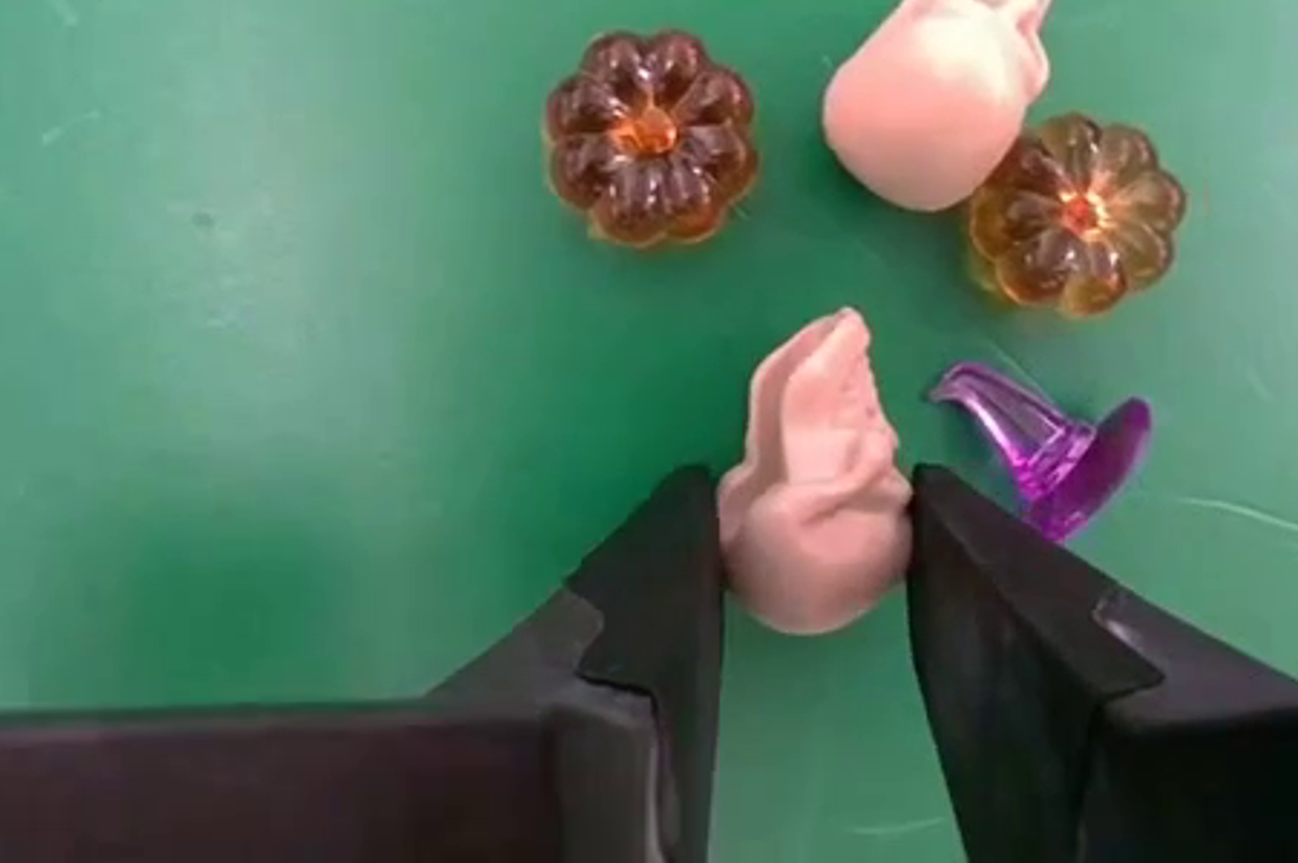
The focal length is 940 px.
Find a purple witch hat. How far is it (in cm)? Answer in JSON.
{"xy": [1069, 458], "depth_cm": 11.1}
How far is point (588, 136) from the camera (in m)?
0.092
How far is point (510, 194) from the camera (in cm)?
9.9
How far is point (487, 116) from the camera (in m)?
0.096
